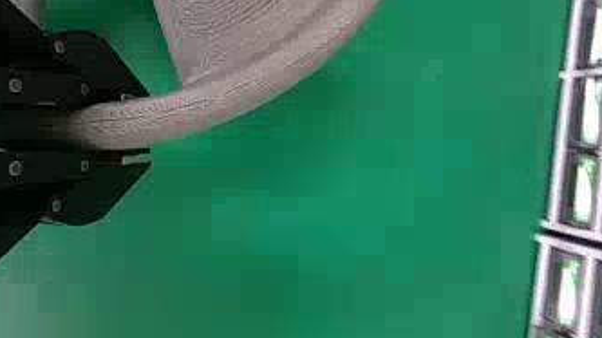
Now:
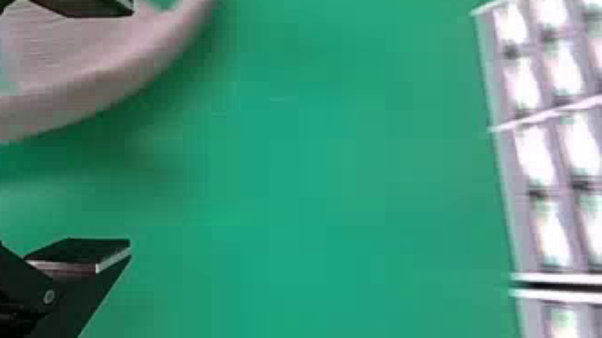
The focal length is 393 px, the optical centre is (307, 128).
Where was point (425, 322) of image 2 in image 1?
[441, 252]
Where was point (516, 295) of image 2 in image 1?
[540, 240]
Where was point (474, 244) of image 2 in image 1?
[507, 189]
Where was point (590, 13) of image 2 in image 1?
out of view
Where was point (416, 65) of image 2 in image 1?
out of view
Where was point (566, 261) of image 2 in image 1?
[598, 220]
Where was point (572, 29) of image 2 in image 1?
out of view
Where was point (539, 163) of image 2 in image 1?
[599, 120]
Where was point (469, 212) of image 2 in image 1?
[509, 158]
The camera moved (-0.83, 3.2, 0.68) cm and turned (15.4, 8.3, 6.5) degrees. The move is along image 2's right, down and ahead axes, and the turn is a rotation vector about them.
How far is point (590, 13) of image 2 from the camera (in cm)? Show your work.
Same point in image 1: out of view, so can't triangulate
Estimated depth ≈ 38.2 cm
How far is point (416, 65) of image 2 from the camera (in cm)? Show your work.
Same point in image 1: out of view, so can't triangulate
Estimated depth ≈ 41.3 cm
